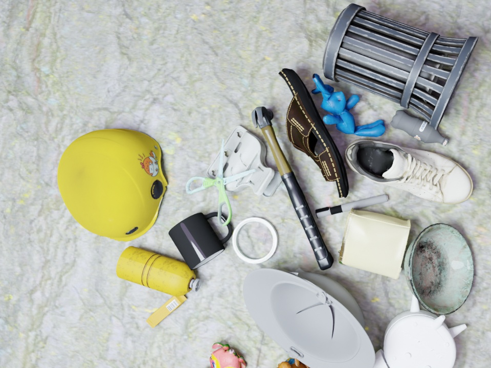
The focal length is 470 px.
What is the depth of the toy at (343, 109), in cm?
88.1
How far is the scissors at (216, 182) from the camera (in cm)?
91.0
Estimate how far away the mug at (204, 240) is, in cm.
93.5
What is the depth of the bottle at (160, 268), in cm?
94.6
